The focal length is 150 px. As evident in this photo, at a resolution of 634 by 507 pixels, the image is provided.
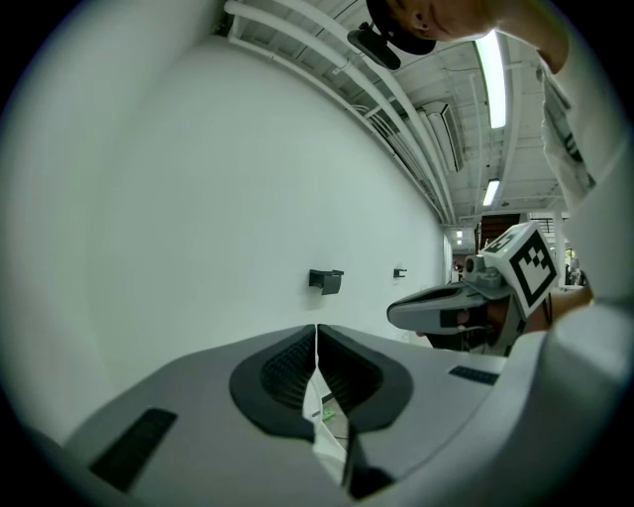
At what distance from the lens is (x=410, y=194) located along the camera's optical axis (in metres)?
1.94

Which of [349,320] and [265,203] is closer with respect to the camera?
[265,203]

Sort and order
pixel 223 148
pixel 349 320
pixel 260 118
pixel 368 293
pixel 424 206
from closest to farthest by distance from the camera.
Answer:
pixel 223 148
pixel 260 118
pixel 349 320
pixel 368 293
pixel 424 206

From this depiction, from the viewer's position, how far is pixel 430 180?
1864mm

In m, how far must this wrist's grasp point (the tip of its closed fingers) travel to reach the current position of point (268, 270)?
0.62

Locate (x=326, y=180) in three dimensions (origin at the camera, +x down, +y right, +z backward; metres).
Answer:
(-0.460, 0.068, -0.903)

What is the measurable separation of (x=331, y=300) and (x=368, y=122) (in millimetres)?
1629

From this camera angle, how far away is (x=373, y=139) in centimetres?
133.4

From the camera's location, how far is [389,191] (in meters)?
1.47

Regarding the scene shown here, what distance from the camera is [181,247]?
18.16 inches

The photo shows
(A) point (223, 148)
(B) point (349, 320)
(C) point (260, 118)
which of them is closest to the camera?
(A) point (223, 148)

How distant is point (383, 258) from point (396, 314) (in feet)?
4.35

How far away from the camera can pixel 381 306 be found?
134.7cm

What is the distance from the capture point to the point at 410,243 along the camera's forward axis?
6.051 ft

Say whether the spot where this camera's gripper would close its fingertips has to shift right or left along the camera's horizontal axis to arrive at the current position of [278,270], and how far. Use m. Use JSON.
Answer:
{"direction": "left", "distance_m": 0.189}

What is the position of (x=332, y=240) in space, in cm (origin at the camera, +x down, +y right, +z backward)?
(-7.7, 10.4, -93.2)

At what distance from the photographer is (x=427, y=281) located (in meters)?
2.56

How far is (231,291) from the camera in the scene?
0.58 metres

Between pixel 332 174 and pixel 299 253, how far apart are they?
588mm

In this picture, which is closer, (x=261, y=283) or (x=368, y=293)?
(x=261, y=283)

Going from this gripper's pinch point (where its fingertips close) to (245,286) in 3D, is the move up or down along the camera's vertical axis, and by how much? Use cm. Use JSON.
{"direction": "down", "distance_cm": 9.9}

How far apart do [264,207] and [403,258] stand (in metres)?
1.68

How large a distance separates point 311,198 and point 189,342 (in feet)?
3.05

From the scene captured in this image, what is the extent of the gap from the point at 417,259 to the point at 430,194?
4.919 ft

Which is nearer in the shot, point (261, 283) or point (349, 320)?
point (261, 283)

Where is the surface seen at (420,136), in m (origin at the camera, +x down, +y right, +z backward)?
(-1.240, 1.115, -1.156)

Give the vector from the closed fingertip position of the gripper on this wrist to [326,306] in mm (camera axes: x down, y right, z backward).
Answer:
(288, 59, -796)
